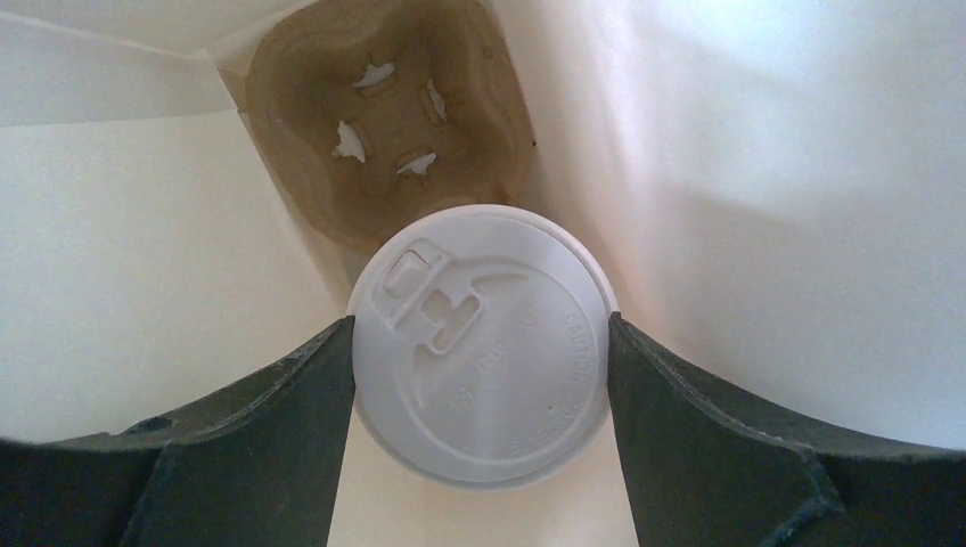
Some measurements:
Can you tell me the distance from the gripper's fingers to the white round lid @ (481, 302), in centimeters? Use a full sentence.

The separation between the fingertips and the white round lid @ (481, 302) measures 0.9 cm.

